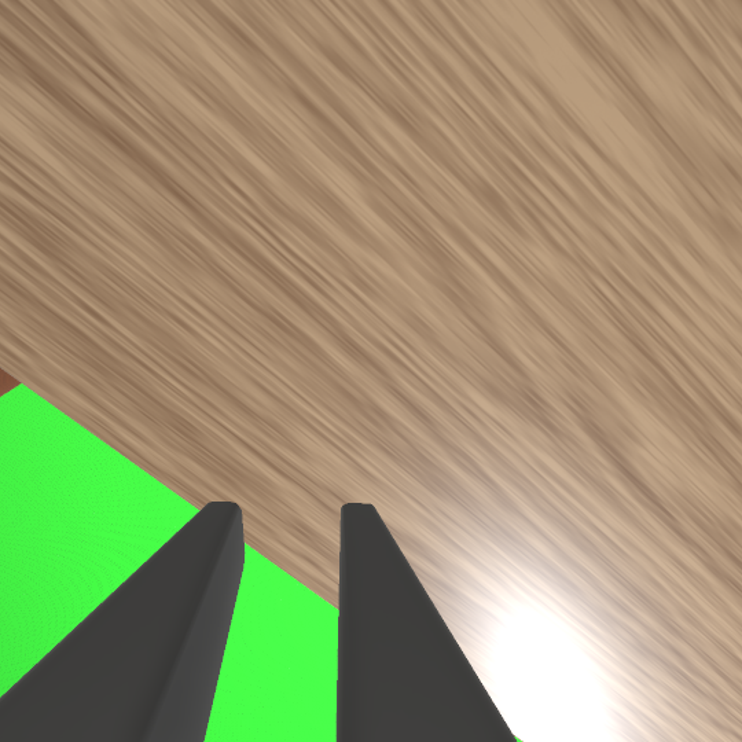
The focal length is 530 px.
- How far left/right must the TCP travel to sit in line with point (708,41)?
[a] left by 0.136 metres [b] right by 0.136 metres
- [b]
- Depth reading at point (708,41)?
[a] 0.186 metres [b] 0.104 metres
- [a]
- How far must the jaws travel forward to reach the level of point (59,116)?
[a] 0.084 metres [b] 0.131 metres [c] 0.054 metres
- [b]
